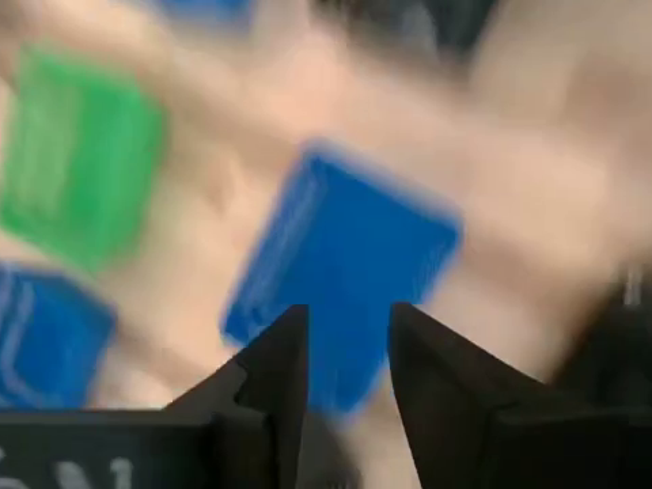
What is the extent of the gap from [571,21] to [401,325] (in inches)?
10.89

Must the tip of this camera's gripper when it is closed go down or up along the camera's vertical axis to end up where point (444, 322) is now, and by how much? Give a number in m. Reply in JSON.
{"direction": "down", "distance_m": 0.039}

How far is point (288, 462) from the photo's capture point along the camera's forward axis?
2.91 inches

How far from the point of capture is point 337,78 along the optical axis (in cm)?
32.5

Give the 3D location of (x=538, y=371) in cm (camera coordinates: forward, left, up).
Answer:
(31.8, -15.1, -9.0)

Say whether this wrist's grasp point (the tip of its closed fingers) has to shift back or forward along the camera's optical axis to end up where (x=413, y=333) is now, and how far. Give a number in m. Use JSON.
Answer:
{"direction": "back", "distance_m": 0.021}

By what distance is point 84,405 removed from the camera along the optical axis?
1.416 feet

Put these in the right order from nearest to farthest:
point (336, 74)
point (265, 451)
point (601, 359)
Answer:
point (265, 451), point (601, 359), point (336, 74)

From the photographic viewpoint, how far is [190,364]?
0.40m

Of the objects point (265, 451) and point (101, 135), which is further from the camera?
point (101, 135)

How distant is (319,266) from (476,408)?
0.24 meters

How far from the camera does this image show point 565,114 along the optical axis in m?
0.29

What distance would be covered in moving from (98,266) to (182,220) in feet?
0.28

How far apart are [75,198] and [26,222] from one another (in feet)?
0.15

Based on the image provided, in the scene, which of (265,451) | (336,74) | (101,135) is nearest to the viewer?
(265,451)

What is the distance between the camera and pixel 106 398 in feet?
1.42

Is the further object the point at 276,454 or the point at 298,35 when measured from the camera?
the point at 298,35

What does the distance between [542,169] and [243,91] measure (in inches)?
8.88

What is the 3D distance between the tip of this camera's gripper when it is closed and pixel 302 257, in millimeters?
199

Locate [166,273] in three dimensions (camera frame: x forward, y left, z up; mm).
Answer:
(391, 145, -26)

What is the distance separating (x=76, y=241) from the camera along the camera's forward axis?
37.7 centimetres

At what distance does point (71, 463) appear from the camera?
0.116ft

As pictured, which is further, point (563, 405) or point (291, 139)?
point (291, 139)

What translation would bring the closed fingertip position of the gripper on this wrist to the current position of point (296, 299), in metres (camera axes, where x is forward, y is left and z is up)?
(0.201, 0.026, -0.020)

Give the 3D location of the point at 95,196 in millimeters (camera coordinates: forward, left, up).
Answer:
(383, 206, 43)

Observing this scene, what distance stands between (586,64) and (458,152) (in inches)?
3.59

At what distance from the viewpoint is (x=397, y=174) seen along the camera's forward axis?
32.4cm
